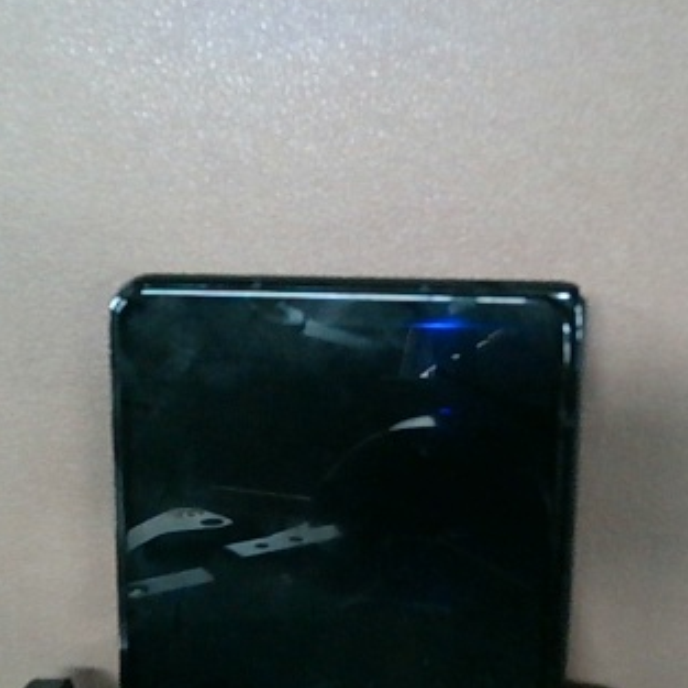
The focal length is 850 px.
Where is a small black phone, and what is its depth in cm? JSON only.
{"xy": [348, 449], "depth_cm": 12.7}
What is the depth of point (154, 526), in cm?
13.3
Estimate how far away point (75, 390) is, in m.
0.141
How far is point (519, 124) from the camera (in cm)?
12.8
